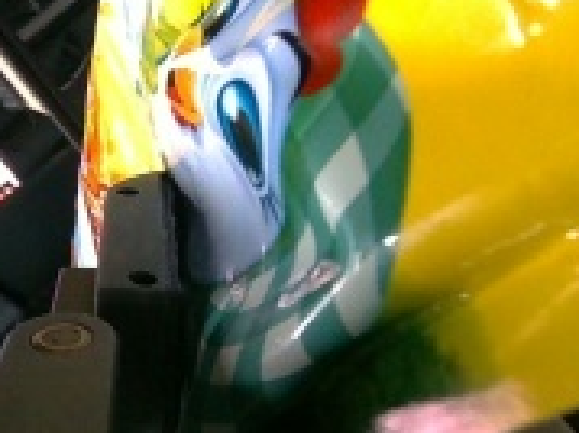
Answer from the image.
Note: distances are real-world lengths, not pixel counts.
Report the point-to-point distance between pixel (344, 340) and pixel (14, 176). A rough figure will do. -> roughly 173 centimetres
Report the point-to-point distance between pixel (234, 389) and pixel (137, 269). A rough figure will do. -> roughly 2 centimetres
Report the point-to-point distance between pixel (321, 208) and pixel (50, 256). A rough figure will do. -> roughly 182 centimetres
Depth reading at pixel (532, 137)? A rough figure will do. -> roughly 7 centimetres
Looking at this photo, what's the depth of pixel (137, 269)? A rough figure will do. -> roughly 9 centimetres
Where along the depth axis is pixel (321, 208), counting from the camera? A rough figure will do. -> roughly 8 centimetres
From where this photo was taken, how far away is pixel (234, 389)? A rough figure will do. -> roughly 8 centimetres
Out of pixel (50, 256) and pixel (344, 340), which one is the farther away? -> pixel (50, 256)
